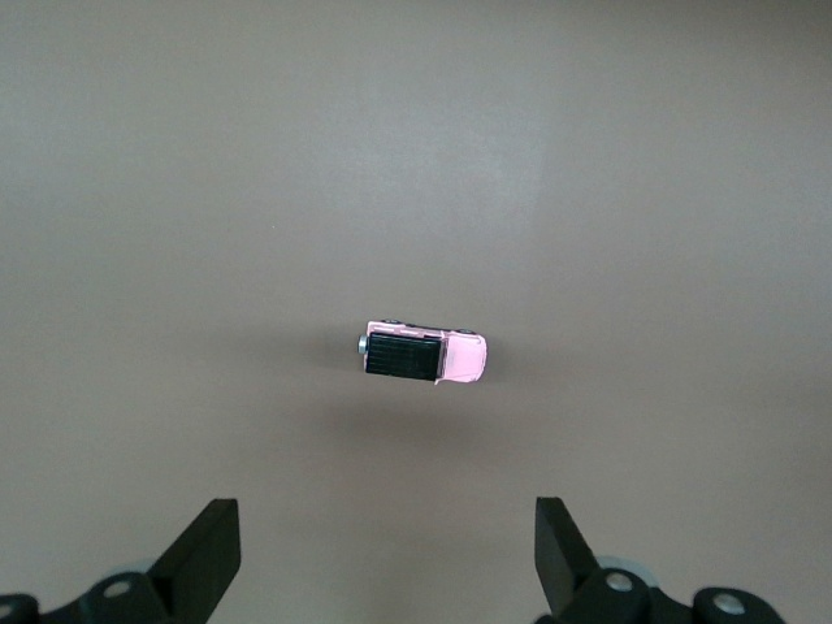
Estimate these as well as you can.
how far from the toy are the gripper tips right now
[A] 21.6 centimeters
[B] 32.6 centimeters
Answer: B
